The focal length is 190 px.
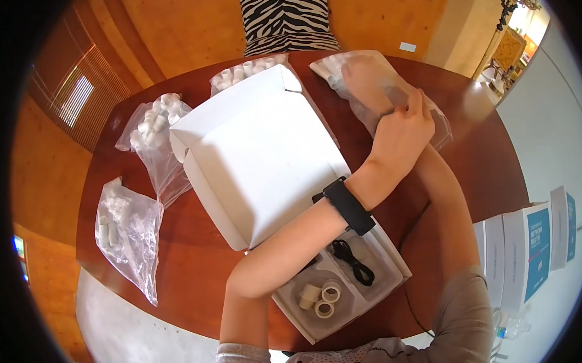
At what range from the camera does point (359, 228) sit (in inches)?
7.17

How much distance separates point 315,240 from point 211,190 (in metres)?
0.156

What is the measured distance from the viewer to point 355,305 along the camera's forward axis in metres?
0.221

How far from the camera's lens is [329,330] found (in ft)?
0.683

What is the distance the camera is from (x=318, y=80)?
1.444ft

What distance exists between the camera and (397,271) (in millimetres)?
225

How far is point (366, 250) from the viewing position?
0.937ft

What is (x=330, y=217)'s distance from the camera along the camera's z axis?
0.192 metres

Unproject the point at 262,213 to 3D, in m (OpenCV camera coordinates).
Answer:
(-0.040, 0.044, 0.267)

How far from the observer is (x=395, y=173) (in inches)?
7.26

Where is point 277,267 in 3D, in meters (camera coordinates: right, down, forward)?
(-0.016, 0.093, 0.194)

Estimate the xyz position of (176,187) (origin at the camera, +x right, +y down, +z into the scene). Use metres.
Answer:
(-0.249, 0.013, 0.365)

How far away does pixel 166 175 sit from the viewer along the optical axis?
0.321 metres
